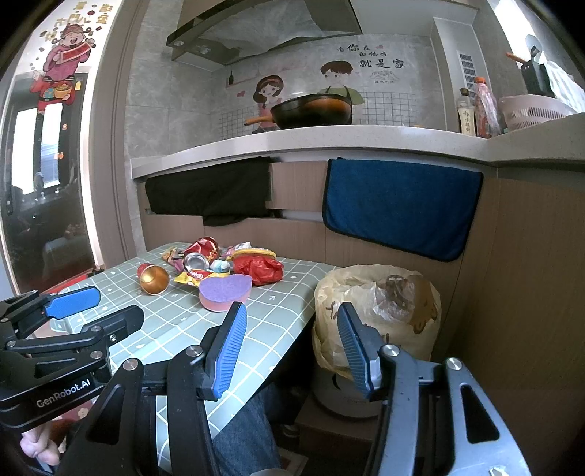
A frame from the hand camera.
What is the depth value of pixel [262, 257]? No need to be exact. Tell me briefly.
Pixel [262, 257] sits about 0.48 m away.
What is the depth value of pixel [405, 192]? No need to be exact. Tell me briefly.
Pixel [405, 192] sits about 0.45 m away.
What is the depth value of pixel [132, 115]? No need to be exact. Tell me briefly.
Pixel [132, 115] sits about 0.76 m away.
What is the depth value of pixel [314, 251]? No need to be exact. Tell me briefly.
Pixel [314, 251] sits about 0.60 m away.
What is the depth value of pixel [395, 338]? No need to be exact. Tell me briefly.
Pixel [395, 338] sits about 0.29 m away.
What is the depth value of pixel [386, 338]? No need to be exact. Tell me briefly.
Pixel [386, 338] sits about 0.29 m away.
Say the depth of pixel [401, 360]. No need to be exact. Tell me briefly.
The depth is 0.07 m.
